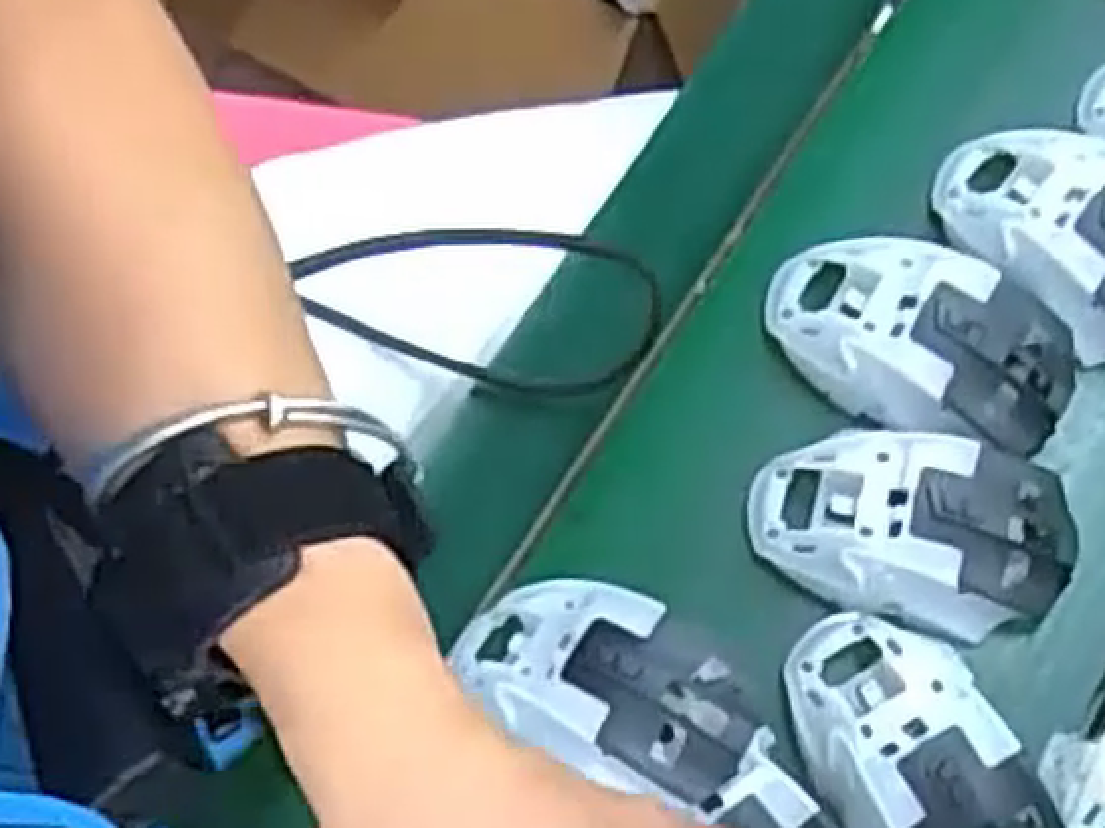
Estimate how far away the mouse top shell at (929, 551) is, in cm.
52.5
